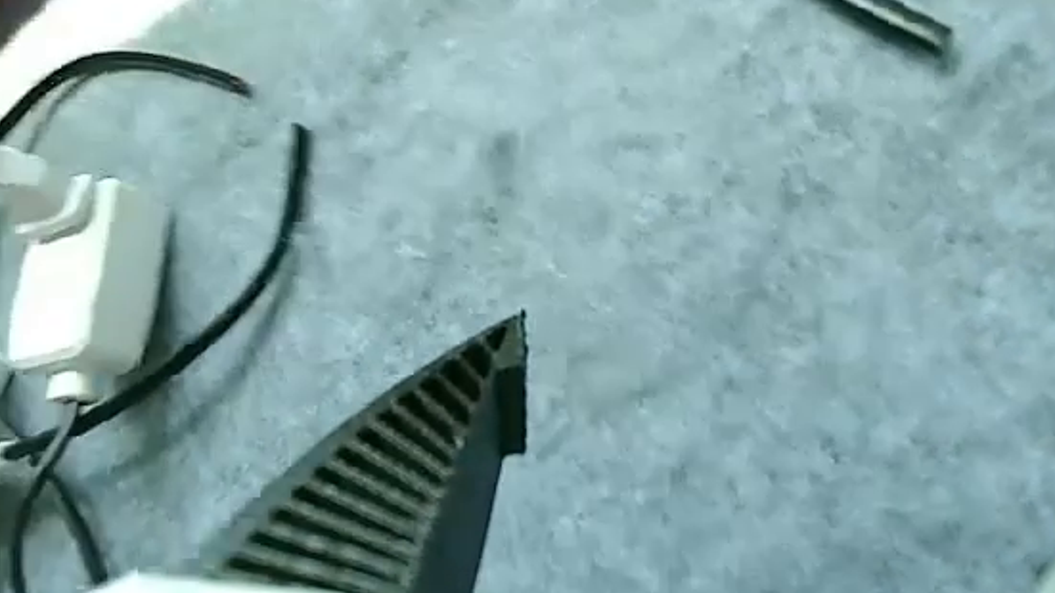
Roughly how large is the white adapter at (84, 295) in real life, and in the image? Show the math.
Real size ≈ 5.5 cm
Opposite edges: (72, 400), (99, 180)
Size in the image = √((99 - 72)² + (400 - 180)²) = 222 px
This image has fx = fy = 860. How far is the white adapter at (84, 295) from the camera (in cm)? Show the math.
Depth = focal length · real size / size in the image = 860 · 5.5 / 222 = 21.3 cm
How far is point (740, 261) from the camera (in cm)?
15.9
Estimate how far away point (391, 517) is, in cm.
9.0
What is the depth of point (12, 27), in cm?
28.1
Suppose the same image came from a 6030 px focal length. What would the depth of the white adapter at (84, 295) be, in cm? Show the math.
Depth = focal length · real size / size in the image = 6030 · 5.5 / 222 = 149.4 cm
